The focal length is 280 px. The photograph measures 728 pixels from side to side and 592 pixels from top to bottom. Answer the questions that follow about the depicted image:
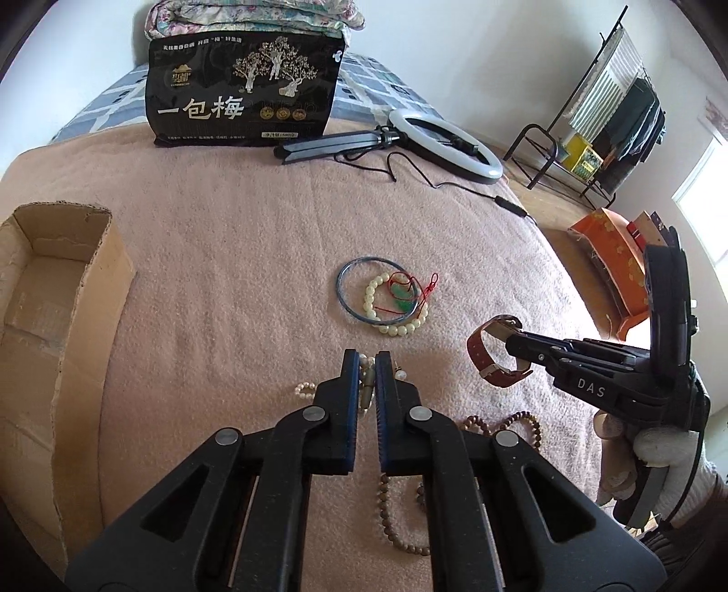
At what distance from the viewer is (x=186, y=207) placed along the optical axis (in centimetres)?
22.3

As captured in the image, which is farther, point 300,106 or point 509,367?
point 300,106

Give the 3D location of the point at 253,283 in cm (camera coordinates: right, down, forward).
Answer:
(-8.7, -0.3, 20.6)

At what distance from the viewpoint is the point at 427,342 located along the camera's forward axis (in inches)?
8.90

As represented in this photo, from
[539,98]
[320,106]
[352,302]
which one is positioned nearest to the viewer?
[352,302]

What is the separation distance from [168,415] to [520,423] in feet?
0.92

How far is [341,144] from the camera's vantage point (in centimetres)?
33.3

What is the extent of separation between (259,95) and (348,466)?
13.77 inches

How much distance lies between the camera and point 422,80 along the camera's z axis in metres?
1.29

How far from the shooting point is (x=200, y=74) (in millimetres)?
208

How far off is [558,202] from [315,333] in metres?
2.15

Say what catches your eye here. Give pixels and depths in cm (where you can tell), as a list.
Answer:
- red-corded green pendant (403, 296): 24.5 cm
- orange box (610, 269)
- ring light (446, 146)
- open cardboard box (50, 310)
- blue bangle (371, 292)
- black snack bag (246, 91): 24.5 cm

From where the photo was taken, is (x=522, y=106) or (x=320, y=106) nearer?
(x=320, y=106)

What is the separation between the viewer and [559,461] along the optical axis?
194mm

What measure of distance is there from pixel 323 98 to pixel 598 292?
5.266 feet

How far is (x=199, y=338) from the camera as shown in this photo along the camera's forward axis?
0.17 m

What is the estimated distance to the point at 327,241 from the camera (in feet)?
0.84

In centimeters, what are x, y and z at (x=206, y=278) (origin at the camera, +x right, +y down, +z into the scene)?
(-12.4, -0.7, 19.4)
